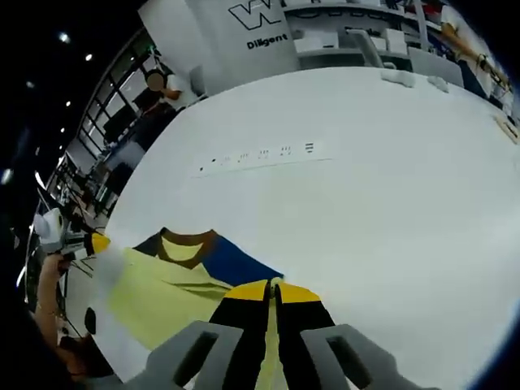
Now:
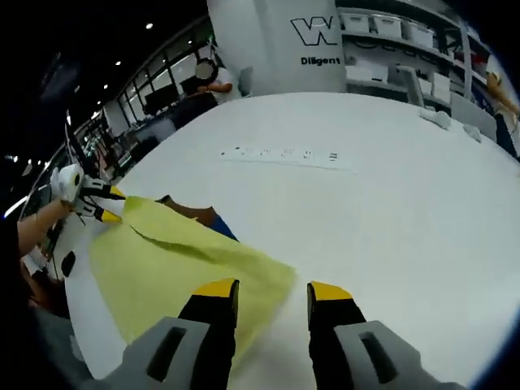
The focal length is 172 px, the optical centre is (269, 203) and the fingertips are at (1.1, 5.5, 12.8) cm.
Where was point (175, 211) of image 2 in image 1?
[177, 244]
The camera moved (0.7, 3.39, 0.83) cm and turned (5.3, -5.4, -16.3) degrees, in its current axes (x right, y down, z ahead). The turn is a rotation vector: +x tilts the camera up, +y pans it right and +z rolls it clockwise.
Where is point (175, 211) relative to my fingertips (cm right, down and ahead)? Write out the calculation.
Same point in image 1: (177, 244)
Lens distortion: noticeable, but triangulation still works here
Corrected for the turn = (177, 244) rotated by (-5.3, 5.4, 16.3) degrees = (186, 234)
Parallax in y = 234 - 211 = 23 px
Pixels from centre = 234 - 203 = 31 px
Depth = (focal length * move down - pixels from centre * move ahead) / parallax = (172 * 3.39 - 31 * 0.83) / 23 = (583.08 - 25.73) / 23 = 557.35 / 23 = 24.2 cm
Right of the camera: about -14.7 cm
Down from the camera: about 1.3 cm
Offset = (right, down, depth) - fingertips = (-14.7, 1.3, 24.2) - (1.1, 5.5, 12.8) = (-15.8, -4.2, 11.4) cm
Between the fingers? no
